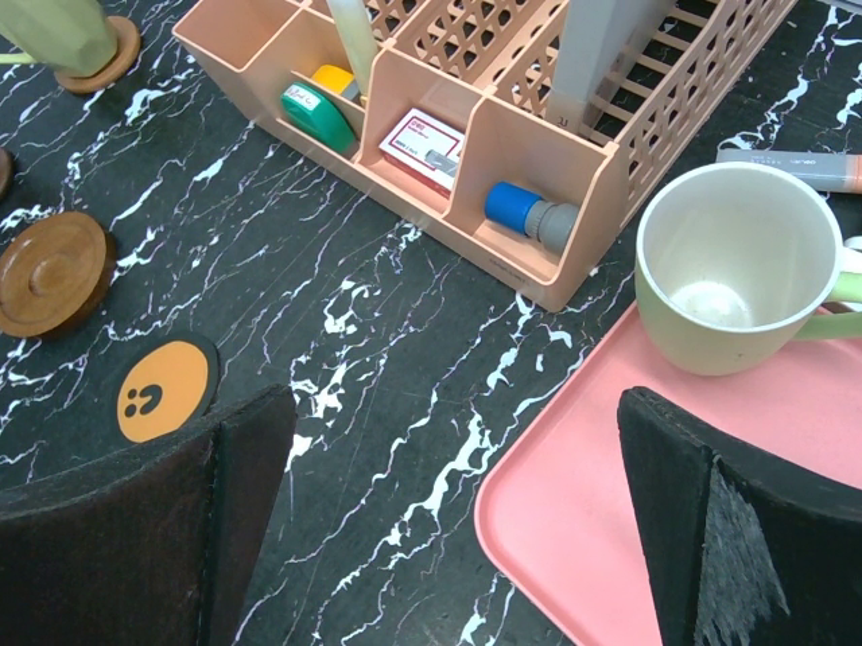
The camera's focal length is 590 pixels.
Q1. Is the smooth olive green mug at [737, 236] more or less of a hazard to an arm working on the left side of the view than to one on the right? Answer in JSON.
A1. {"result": "less"}

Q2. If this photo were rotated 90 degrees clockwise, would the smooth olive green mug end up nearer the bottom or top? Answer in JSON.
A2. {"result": "bottom"}

